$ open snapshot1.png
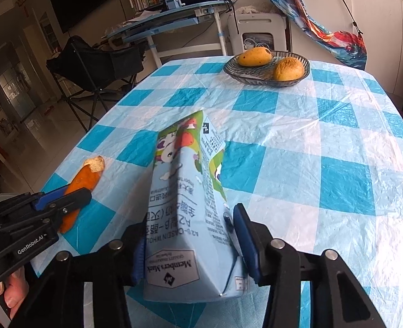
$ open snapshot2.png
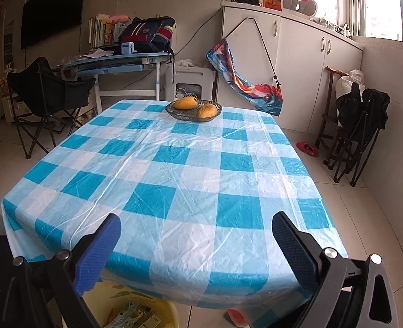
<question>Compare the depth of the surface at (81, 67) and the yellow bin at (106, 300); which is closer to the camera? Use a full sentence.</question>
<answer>Between the surface at (81, 67) and the yellow bin at (106, 300), the one more in the foreground is the yellow bin at (106, 300).</answer>
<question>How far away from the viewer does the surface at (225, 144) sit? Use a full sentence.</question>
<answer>Seen from the camera, the surface at (225, 144) lies at a depth of 354 millimeters.</answer>
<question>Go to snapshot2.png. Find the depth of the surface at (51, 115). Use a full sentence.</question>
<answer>The camera's distance to the surface at (51, 115) comes out to 760 millimeters.</answer>
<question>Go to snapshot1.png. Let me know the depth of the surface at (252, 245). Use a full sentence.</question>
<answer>The distance between the lens and the surface at (252, 245) is 77 millimeters.</answer>
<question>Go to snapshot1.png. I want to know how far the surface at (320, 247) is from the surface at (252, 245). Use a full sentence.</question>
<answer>The straight-line distance between the surface at (320, 247) and the surface at (252, 245) is 63 millimeters.</answer>
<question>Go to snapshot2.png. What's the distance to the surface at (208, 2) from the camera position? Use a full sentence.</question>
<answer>Along the camera's viewing axis, the surface at (208, 2) is 1062 millimeters out.</answer>
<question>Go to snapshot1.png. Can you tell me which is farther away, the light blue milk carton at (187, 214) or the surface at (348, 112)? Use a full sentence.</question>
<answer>Comparing the surface at (348, 112) and the light blue milk carton at (187, 214), the more distant object is the surface at (348, 112).</answer>
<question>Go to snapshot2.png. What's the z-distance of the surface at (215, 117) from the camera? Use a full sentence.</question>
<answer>From where the picture was taken, the surface at (215, 117) is about 434 millimeters away.</answer>
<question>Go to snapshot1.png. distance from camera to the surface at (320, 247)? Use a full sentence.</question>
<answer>Along the camera's viewing axis, the surface at (320, 247) is 97 millimeters out.</answer>
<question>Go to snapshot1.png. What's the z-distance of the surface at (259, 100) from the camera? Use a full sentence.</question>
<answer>The surface at (259, 100) appears at a camera distance of 226 millimeters.</answer>
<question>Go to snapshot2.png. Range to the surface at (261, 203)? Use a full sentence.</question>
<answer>Along the camera's viewing axis, the surface at (261, 203) is 225 millimeters out.</answer>
